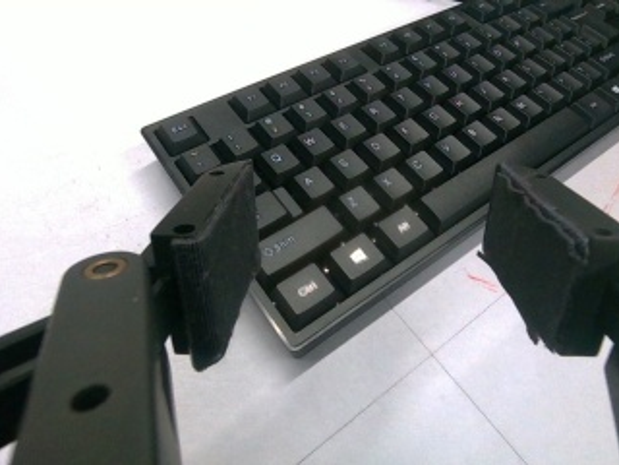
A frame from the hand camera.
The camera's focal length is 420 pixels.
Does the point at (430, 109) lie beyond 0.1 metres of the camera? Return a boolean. True
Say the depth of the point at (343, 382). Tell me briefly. 0.151 metres from the camera.
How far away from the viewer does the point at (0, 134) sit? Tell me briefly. About 0.220 metres.
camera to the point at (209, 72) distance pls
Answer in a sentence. It's roughly 0.253 metres from the lens.
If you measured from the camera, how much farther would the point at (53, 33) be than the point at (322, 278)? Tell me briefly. 0.116 metres.
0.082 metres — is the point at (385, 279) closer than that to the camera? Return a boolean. False
